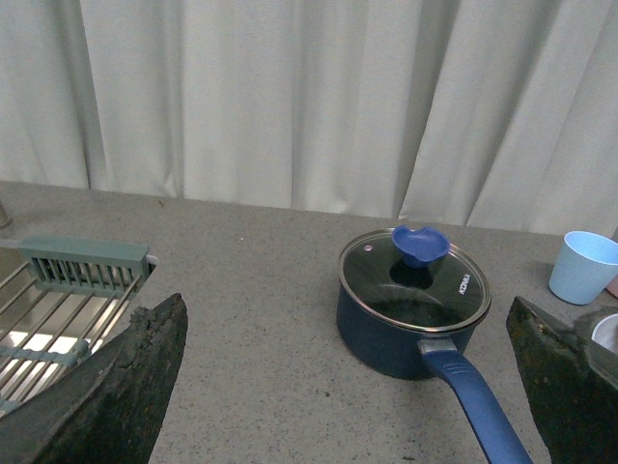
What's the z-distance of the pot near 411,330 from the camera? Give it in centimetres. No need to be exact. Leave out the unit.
37

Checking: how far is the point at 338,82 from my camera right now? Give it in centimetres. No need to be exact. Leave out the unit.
60

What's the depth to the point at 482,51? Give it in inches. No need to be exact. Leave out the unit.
21

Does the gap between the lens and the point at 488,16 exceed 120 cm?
No

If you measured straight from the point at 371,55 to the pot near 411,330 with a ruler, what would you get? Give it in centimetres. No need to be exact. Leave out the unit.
40

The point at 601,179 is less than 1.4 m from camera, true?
Yes

